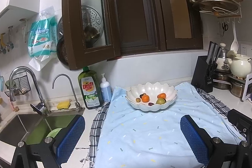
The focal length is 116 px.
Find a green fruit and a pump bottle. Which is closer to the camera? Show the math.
Green fruit: pixel (160, 101), depth ≈ 56.4 cm
Pump bottle: pixel (106, 90), depth ≈ 67.2 cm
Depths: 56.4 < 67.2
Closer to the camera: green fruit
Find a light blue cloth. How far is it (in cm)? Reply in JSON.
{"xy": [145, 135], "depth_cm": 41.5}
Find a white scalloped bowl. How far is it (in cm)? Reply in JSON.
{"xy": [168, 90], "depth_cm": 66.7}
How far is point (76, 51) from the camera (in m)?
0.422
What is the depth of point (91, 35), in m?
0.576
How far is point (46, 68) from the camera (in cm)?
64.2
